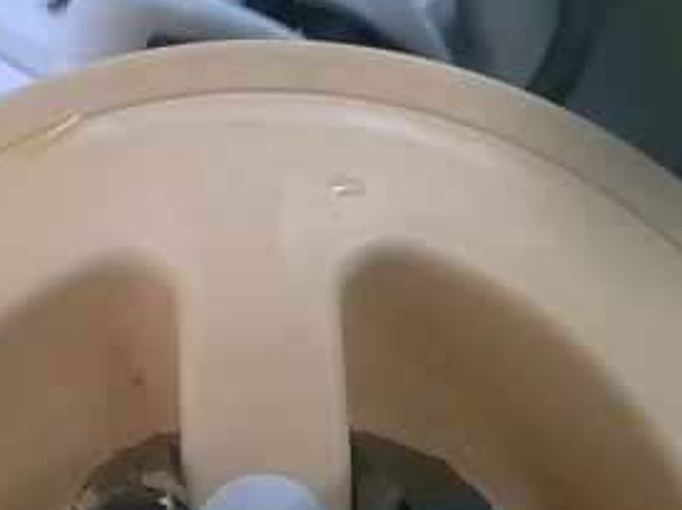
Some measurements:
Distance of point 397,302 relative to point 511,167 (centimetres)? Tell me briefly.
Straight line: 2.0 centimeters.

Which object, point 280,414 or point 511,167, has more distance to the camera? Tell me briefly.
Point 511,167 sits farther back.

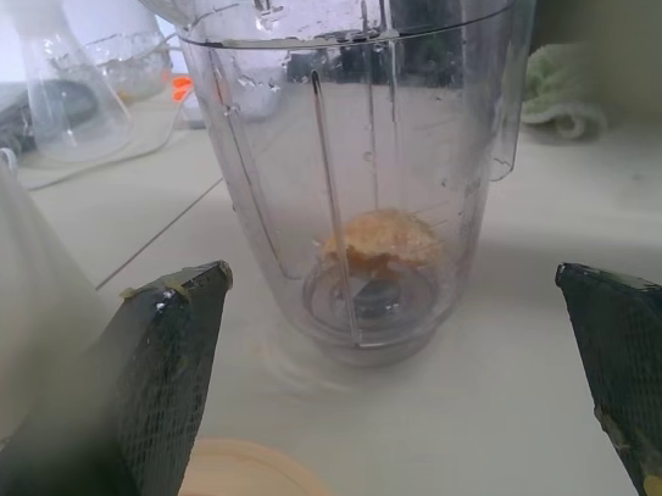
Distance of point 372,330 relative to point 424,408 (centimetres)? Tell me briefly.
Straight line: 4.2 centimeters.

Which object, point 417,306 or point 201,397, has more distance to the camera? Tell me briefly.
Point 417,306 sits farther back.

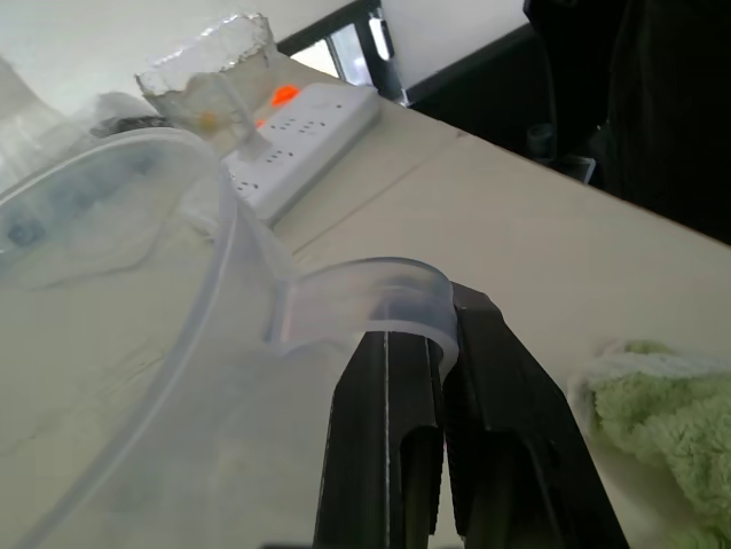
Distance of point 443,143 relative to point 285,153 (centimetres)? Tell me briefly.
Straight line: 12.9 centimeters.

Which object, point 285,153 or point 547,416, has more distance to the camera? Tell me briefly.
Point 285,153 sits farther back.

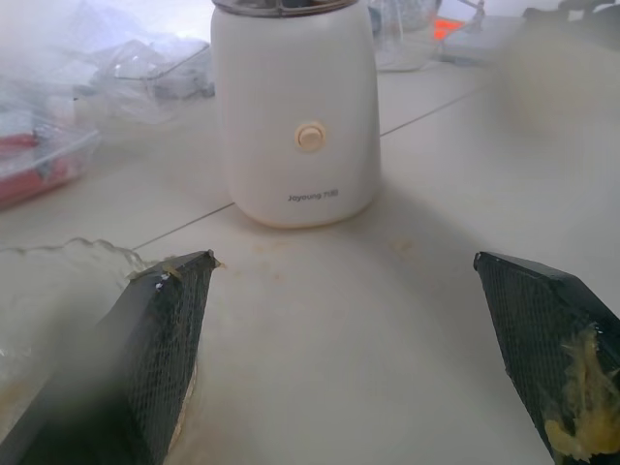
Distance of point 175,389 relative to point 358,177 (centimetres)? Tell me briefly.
Straight line: 24.8 centimeters.

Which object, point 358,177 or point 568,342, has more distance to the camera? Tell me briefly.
Point 358,177 sits farther back.

